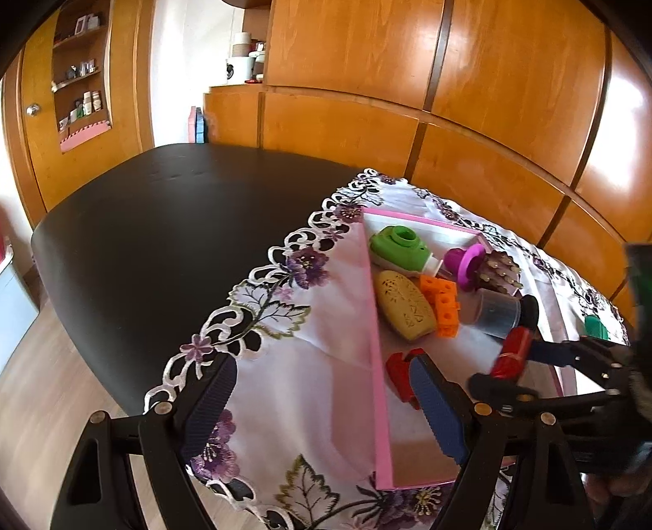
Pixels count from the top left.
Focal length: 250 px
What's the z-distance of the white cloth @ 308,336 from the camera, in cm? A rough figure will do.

19 cm

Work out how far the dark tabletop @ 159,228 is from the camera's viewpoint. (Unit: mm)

291 mm

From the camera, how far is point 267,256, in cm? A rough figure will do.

27 cm

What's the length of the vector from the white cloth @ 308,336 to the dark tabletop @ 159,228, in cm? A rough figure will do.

26 cm

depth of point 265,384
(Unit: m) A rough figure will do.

0.16 m

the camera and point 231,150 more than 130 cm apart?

No

